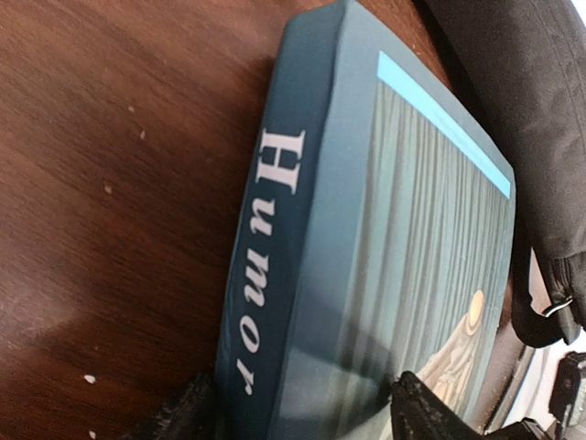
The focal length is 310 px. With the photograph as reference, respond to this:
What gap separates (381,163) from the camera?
0.279 feet

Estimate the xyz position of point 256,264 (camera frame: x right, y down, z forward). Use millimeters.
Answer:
(-11, 9, 79)

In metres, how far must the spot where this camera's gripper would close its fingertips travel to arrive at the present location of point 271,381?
0.030

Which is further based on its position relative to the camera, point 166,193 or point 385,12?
point 385,12

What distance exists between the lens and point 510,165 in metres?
0.173

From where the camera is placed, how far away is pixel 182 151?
9.4 cm

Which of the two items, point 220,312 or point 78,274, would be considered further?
point 220,312

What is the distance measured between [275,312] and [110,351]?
57 mm

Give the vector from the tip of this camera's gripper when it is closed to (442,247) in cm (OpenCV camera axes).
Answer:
(5.4, -4.6, 1.8)

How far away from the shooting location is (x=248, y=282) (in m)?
0.080

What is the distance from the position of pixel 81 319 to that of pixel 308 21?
116 mm

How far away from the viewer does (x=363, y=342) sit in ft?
0.275

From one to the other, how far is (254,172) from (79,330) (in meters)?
0.073

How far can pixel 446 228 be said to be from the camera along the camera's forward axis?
112 mm

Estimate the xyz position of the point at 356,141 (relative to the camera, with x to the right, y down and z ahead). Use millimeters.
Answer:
(15, -23, 79)

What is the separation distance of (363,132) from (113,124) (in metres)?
0.076

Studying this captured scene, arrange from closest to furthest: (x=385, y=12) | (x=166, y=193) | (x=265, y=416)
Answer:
1. (x=265, y=416)
2. (x=166, y=193)
3. (x=385, y=12)

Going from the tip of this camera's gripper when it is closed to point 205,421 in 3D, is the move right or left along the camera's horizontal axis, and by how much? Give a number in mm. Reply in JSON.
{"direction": "left", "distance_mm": 29}

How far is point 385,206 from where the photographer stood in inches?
3.42

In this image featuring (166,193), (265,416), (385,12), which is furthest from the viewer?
(385,12)

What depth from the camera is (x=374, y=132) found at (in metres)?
0.083

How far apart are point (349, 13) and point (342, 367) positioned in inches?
4.02

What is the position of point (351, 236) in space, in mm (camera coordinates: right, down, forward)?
(13, 2, 78)

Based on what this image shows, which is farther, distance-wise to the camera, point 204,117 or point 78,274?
point 204,117

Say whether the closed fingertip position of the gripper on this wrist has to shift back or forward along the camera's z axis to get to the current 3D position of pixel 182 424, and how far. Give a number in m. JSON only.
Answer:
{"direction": "back", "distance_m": 0.031}

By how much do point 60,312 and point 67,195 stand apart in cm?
3.5

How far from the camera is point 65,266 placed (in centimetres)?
7.2
